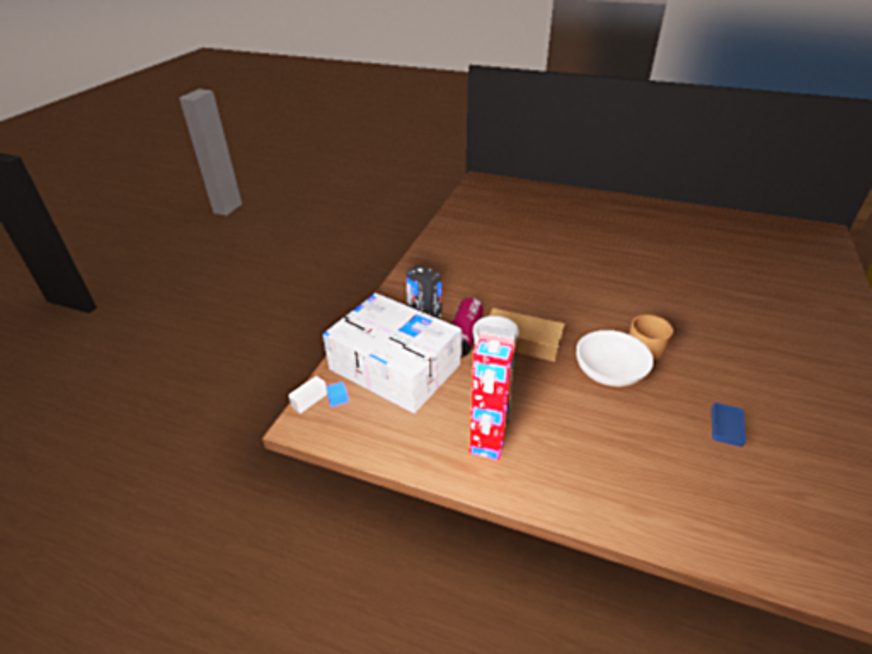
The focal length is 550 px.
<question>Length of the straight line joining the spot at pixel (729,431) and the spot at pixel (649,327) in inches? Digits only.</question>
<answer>10</answer>
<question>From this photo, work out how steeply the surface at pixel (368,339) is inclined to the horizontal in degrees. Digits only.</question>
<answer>0</answer>
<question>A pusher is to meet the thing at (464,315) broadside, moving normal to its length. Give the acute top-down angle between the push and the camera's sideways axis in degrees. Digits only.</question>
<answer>15</answer>
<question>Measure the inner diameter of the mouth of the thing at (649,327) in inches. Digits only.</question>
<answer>3</answer>
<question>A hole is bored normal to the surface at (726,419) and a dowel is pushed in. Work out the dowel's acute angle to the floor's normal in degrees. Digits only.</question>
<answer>1</answer>
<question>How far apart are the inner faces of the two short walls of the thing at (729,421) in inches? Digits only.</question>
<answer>3</answer>
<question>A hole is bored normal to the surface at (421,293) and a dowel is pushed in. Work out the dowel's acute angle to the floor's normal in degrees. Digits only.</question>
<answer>90</answer>
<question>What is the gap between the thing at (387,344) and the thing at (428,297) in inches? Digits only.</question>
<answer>3</answer>
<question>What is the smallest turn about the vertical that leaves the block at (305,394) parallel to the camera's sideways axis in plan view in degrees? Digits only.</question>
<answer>49</answer>
